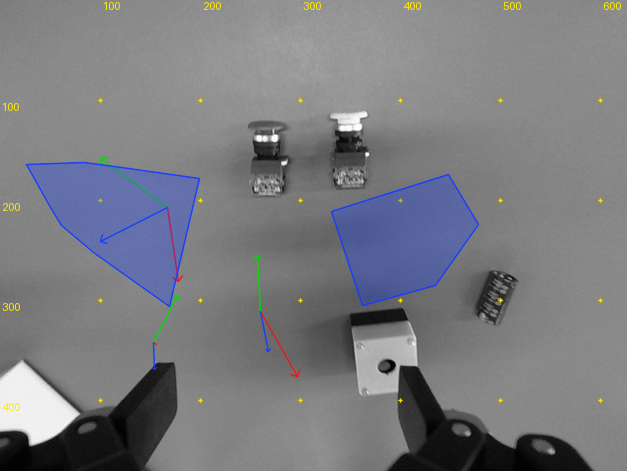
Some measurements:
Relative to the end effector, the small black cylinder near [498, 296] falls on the right.
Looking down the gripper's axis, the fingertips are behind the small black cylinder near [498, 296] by twenty-nine centimetres.
